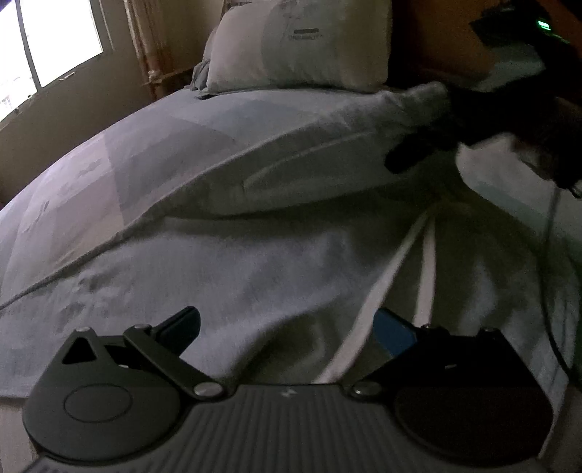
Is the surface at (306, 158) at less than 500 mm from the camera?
yes
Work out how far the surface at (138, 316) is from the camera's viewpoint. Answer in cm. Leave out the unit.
23.4
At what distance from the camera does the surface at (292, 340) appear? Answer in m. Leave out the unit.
0.189
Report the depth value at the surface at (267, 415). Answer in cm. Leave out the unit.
5.2
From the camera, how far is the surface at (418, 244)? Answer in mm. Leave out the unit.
223
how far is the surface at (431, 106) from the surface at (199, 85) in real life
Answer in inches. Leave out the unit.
43.6
